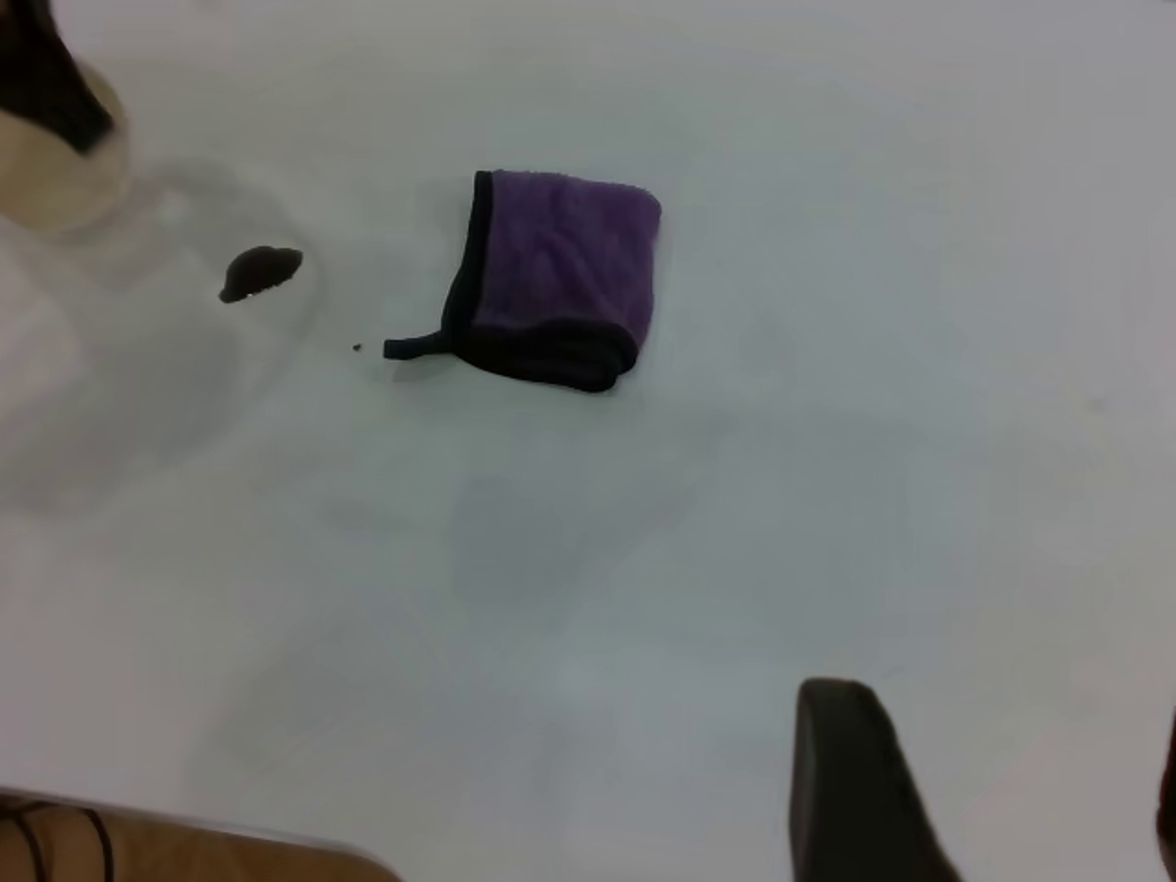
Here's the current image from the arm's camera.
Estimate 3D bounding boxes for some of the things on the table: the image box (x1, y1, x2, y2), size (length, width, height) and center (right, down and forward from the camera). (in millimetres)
1. purple cloth: [384, 171, 662, 391]; [126, 123, 24]; [-26, -87, 590] mm

